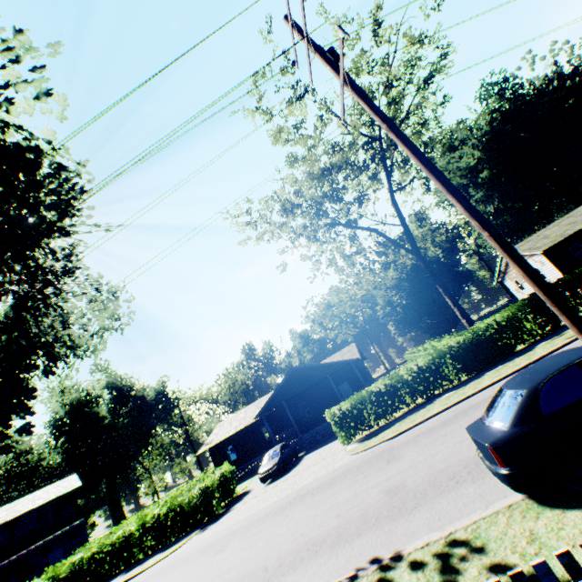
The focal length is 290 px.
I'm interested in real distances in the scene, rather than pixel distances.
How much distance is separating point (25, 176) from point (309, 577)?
44.6 feet

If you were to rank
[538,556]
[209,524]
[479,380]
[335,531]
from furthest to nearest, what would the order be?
[209,524] > [479,380] > [335,531] > [538,556]

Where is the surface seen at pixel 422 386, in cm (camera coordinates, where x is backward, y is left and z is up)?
(-1695, -766, -554)

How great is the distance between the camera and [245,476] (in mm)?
32000

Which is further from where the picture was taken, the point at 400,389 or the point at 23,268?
the point at 400,389

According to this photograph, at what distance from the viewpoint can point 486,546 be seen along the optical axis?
176 inches

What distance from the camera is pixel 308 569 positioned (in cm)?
687

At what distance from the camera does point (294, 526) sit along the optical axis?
9.94m

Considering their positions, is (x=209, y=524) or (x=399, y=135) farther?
(x=209, y=524)

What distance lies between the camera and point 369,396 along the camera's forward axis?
57.9ft

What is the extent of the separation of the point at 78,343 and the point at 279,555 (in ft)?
52.7

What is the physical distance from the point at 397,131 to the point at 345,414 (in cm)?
1573

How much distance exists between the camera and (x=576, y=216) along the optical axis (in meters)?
30.2

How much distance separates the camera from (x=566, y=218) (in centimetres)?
3172

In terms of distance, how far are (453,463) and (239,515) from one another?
1288cm

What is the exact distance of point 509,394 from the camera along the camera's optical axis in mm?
5543

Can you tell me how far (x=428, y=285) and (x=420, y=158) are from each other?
5250 cm

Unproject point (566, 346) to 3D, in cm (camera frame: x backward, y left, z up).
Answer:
(-1233, -1169, -233)

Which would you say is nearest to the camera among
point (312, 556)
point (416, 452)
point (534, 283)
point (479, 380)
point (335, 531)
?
point (534, 283)

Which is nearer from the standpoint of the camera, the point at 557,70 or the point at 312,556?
the point at 312,556

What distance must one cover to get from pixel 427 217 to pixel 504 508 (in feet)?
248

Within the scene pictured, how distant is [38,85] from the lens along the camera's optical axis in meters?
7.12

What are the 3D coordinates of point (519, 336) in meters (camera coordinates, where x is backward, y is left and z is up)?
(-17.14, -13.47, -2.65)
